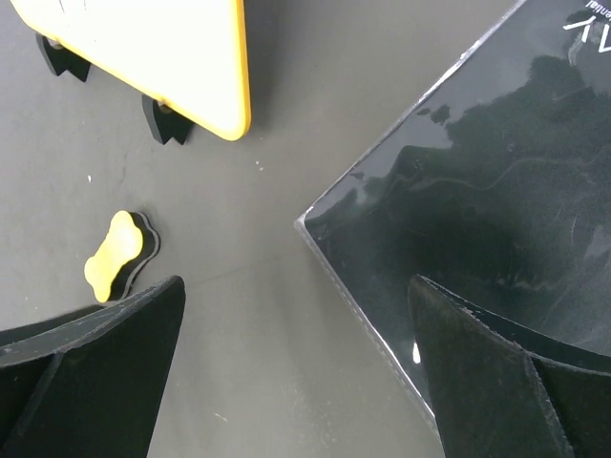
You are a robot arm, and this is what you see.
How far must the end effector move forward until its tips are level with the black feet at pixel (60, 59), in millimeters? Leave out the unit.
226

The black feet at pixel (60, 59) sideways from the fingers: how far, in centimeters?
left 19.8

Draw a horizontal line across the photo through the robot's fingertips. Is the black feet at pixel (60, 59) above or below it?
above

